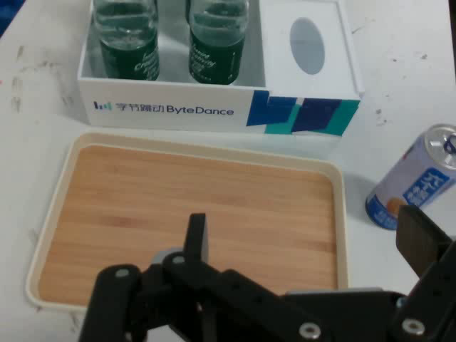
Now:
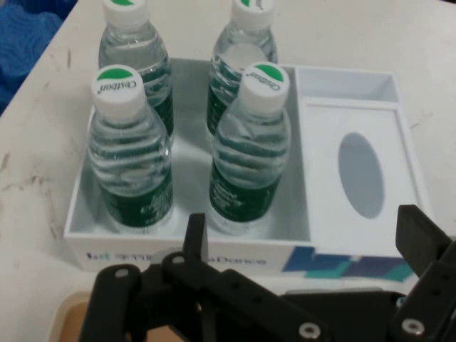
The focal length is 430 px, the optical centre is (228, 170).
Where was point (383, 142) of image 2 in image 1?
[326, 24]
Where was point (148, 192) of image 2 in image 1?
[140, 49]
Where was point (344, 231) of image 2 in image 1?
[292, 83]
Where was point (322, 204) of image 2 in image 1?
[276, 65]
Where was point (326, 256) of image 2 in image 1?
[277, 98]
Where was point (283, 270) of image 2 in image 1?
[247, 123]
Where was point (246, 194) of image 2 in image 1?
[216, 53]
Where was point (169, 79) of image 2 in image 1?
out of view
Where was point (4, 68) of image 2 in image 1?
out of view
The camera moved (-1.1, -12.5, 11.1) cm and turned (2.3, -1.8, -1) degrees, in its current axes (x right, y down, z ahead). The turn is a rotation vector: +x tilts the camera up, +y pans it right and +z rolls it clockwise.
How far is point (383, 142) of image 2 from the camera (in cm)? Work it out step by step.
Match in image 1: (326, 24)
Lens distortion: small
With the camera's turn undone = (326, 24) rotated by (-2.3, 1.8, 1) degrees = (341, 44)
Parallax in y = 44 - 142 = -98 px
Pixels from centre = 44 - 170 = -126 px
Depth = (focal length * move down - pixels from centre * move ahead) / parallax = (430 * (-12.5) - (-126) * 11.1) / (-98) = (-5375 - (-1398.6)) / (-98) = -3976.4 / (-98) = 40.6 cm
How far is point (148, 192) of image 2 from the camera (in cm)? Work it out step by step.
Match in image 1: (140, 49)
Lens distortion: small
With the camera's turn undone = (140, 49) rotated by (-2.3, 1.8, 1) degrees = (157, 67)
Parallax in y = 67 - 192 = -125 px
Pixels from centre = 67 - 170 = -103 px
Depth = (focal length * move down - pixels from centre * move ahead) / parallax = (430 * (-12.5) - (-103) * 11.1) / (-125) = (-5375 - (-1143.3)) / (-125) = -4231.7 / (-125) = 33.9 cm
